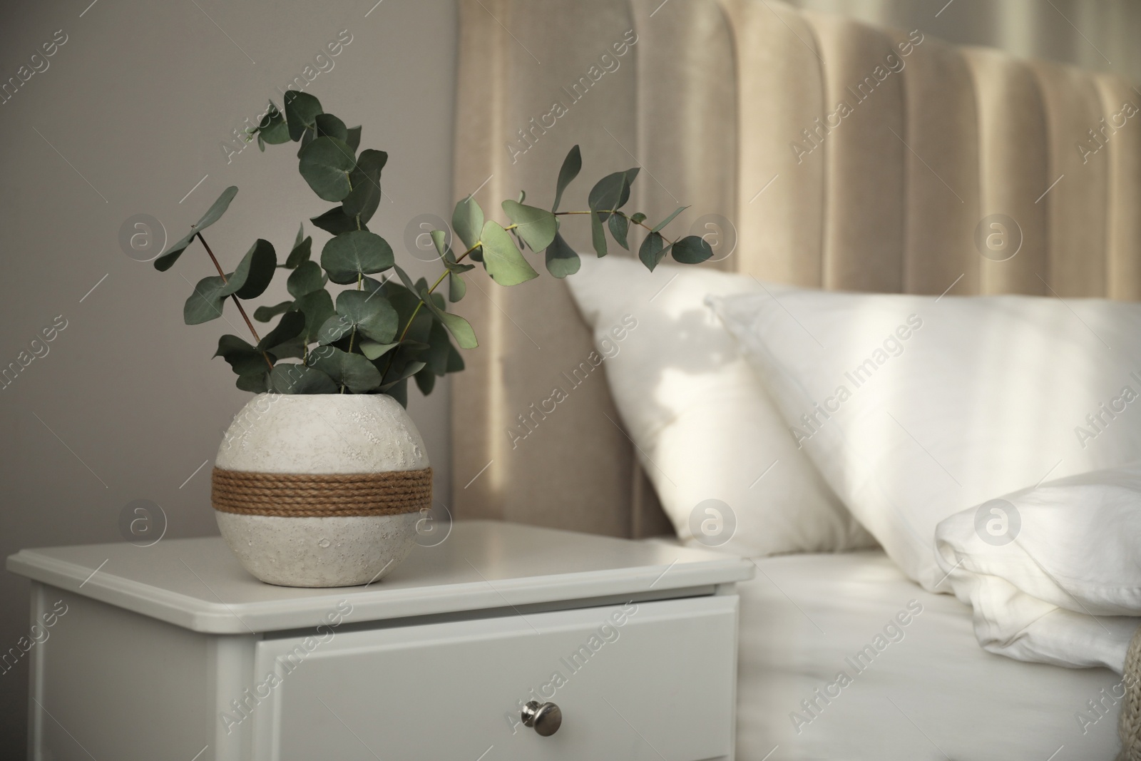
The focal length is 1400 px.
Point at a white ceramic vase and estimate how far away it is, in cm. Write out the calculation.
Position in the image: (319, 453)
Edges: (306, 585), (334, 394)
Size in pixels = sqrt((334 - 306)^2 + (585 - 394)^2) = 193 px
Actual size: about 14.6 cm
Depth = focal length * actual size / size in pixels = 1400 * 14.6 / 193 = 105.9 cm
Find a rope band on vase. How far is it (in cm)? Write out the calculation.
Position in the image: (319, 493)
Edges: (210, 493), (429, 493)
Size in pixels = 429 - 210 = 219 px
Actual size: about 16.5 cm
Depth = focal length * actual size / size in pixels = 1400 * 16.5 / 219 = 105.5 cm
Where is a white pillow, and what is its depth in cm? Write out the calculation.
Position in the image: (704, 412)
Edges: (602, 259), (796, 551)
Size in pixels = sqrt((796 - 602)^2 + (551 - 259)^2) = 351 px
Actual size: about 38.2 cm
Depth = focal length * actual size / size in pixels = 1400 * 38.2 / 351 = 152.4 cm
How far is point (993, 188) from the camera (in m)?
2.06
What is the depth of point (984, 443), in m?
1.36
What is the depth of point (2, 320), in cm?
130.1
